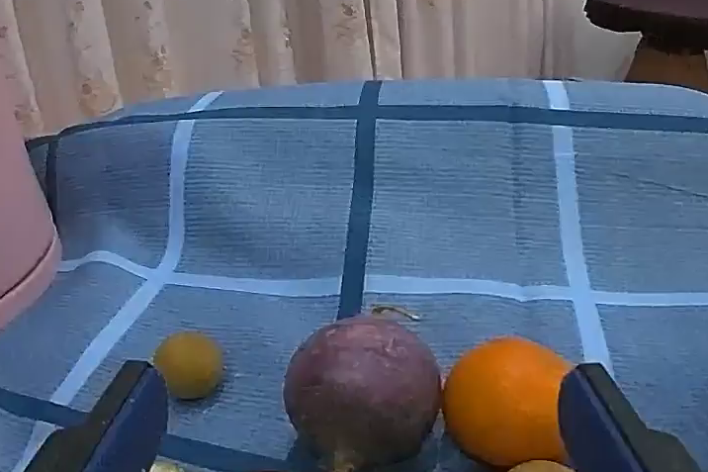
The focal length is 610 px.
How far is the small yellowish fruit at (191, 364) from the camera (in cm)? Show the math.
Actual size ~ 2.7 cm
Edge pixels: (174, 334), (208, 394)
Apparent size = sqrt((208 - 174)**2 + (394 - 334)**2) = 69 px
Depth = focal length * actual size / apparent size = 610 * 2.7 / 69 = 23.9 cm
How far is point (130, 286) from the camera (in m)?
0.291
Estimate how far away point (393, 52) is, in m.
1.515
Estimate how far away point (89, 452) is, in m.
0.082
